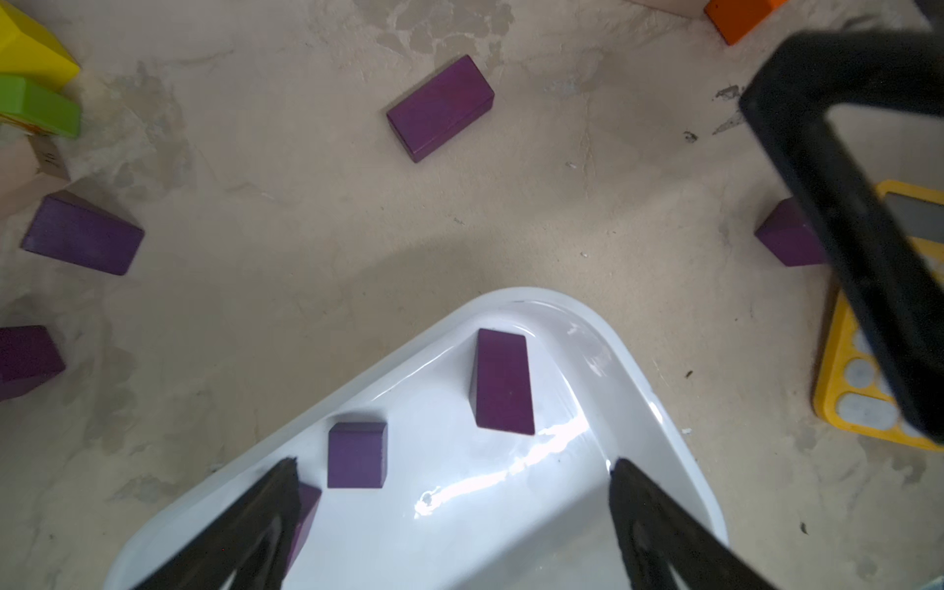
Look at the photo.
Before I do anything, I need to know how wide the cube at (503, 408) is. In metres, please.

0.031

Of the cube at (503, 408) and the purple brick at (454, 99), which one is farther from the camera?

purple brick

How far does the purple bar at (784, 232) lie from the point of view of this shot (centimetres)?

18.9

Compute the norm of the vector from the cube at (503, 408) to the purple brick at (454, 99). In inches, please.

6.4

